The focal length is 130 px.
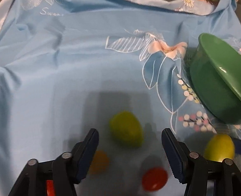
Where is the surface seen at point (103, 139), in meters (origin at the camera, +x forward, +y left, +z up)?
(0.144, 0.021, -0.049)

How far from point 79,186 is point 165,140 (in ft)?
0.341

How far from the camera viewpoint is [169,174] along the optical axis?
123 mm

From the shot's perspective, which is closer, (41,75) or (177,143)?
(177,143)

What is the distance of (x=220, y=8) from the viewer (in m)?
0.335

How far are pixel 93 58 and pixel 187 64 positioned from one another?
178 millimetres

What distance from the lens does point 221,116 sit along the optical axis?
0.516ft

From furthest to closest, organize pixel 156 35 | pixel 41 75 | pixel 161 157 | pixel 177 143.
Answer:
pixel 156 35
pixel 41 75
pixel 161 157
pixel 177 143

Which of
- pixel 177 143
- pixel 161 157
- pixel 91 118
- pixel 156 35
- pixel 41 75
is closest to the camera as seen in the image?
pixel 177 143

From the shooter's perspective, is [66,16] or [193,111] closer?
[193,111]

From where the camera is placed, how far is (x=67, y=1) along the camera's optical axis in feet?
0.966

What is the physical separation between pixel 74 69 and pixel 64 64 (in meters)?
0.020

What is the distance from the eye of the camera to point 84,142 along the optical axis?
9.1cm

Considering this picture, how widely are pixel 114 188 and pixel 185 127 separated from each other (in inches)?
4.65

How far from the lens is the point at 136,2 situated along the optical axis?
0.373m

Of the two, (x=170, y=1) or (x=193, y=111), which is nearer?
(x=193, y=111)

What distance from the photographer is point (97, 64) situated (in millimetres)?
202

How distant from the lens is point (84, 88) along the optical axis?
0.586ft

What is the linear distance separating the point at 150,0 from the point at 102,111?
1.503ft

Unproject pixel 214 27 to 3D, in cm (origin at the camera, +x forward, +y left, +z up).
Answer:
(42.2, -45.3, 35.1)

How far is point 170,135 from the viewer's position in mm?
97

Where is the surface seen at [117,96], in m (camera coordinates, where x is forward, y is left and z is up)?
(0.179, 0.004, 0.003)

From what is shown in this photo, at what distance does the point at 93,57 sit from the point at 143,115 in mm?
123
